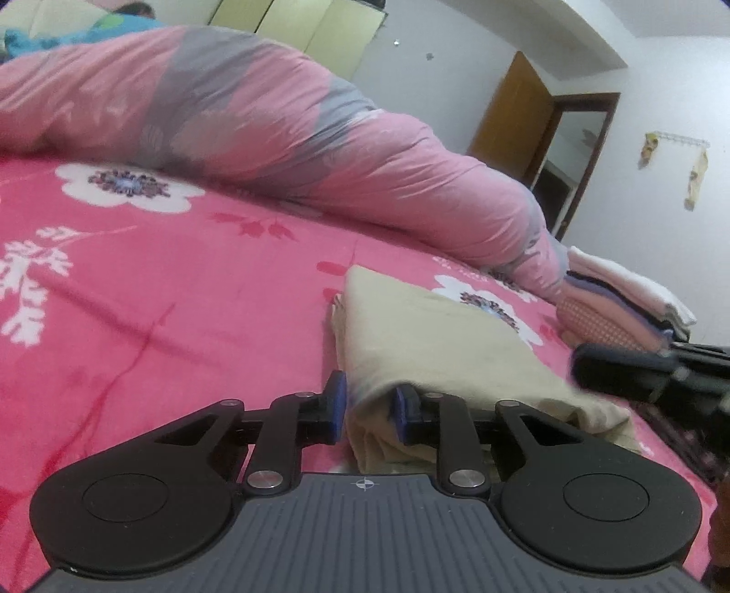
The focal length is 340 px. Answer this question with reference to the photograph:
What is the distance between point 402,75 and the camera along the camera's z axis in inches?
86.75

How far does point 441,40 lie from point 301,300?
2.821 m

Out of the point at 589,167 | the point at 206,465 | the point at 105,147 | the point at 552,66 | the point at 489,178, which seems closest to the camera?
the point at 206,465

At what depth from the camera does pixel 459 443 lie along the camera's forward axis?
0.240 ft

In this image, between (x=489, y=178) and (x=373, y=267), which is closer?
(x=373, y=267)

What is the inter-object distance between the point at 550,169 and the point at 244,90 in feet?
9.672

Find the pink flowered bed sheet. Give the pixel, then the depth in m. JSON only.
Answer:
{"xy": [160, 296], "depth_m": 0.208}

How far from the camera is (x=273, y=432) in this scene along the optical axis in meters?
0.080

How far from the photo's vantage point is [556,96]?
7.683 ft

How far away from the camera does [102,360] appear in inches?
5.20

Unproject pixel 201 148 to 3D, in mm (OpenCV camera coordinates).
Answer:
(-273, -254, 479)

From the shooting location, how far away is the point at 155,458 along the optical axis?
0.060 m

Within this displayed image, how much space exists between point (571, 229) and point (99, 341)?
8.128 ft

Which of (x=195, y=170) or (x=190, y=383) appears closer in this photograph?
(x=190, y=383)

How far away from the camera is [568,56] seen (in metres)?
2.073

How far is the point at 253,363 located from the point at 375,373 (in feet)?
0.269

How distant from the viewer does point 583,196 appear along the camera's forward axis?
1.946 metres

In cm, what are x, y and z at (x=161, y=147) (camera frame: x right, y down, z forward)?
(-33.6, -25.2, 44.7)

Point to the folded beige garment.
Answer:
(438, 347)
